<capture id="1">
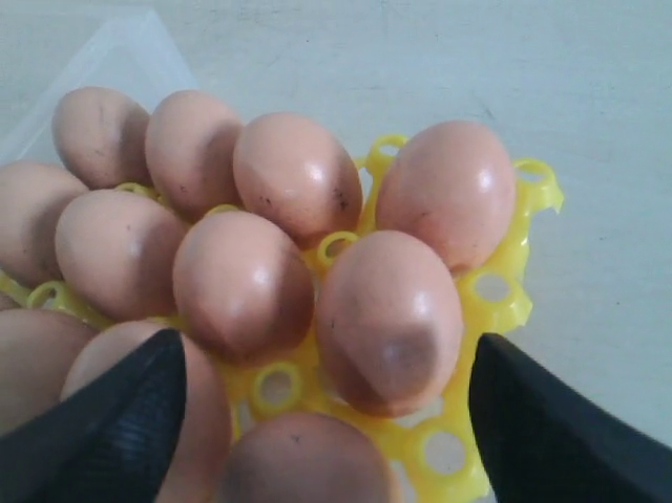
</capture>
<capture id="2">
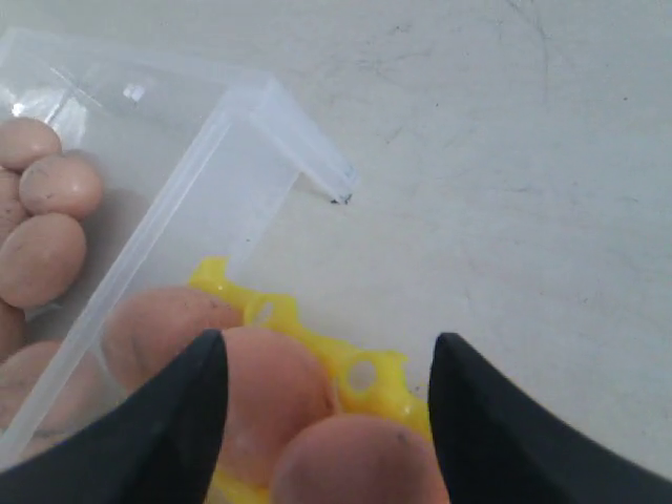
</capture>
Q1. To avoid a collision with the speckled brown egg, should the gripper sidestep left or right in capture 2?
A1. right

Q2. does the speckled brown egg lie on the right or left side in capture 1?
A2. left

